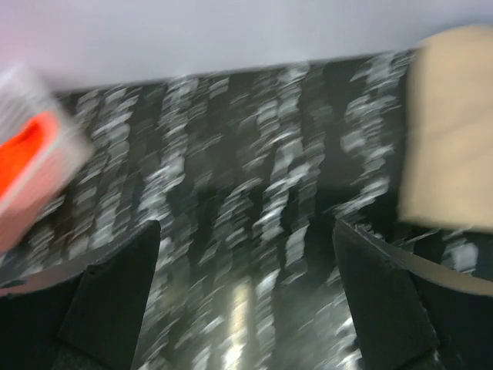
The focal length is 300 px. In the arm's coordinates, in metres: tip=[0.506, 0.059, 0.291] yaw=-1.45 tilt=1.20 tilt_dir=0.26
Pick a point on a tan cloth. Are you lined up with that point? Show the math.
Tan cloth: at (447, 184)
Going straight down, the gripper lands at: (319, 262)
Error right in the picture ≈ 0.153 m
Error up in the picture ≈ 0.077 m
Picture right, in the arm's axes = (cos(yaw), sin(yaw)) = (cos(-1.45), sin(-1.45)) = (0.121, -0.993)
Picture up, in the arm's axes = (-sin(yaw), cos(yaw)) = (0.993, 0.121)
Move = error right · picture right + error up · picture up = 0.153 · (0.121, -0.993) + 0.077 · (0.993, 0.121) = (0.095, -0.143) m
New position = tip + move = (0.506, 0.059) + (0.095, -0.143) = (0.601, -0.084) m
Distance to move = √(0.095² + (-0.143)²) = 0.172 m
Lined up (within 0.02 m)? 0.172 ≥ 0.02, so no
